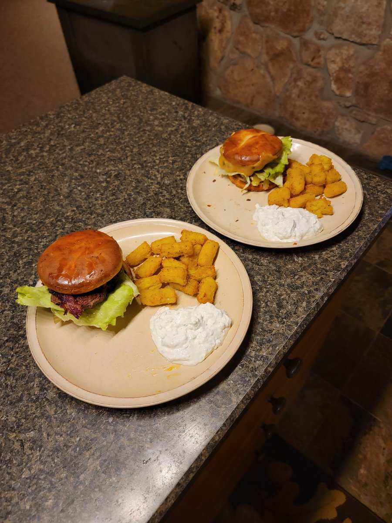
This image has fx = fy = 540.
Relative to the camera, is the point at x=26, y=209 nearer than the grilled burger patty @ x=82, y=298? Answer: no
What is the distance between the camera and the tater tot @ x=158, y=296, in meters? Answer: approx. 0.680 m
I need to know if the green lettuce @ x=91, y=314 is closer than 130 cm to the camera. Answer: yes
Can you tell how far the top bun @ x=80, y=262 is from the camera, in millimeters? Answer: approx. 641 mm
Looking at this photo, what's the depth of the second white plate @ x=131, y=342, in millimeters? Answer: approx. 658 mm
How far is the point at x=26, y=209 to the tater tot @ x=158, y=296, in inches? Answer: approx. 12.6 in
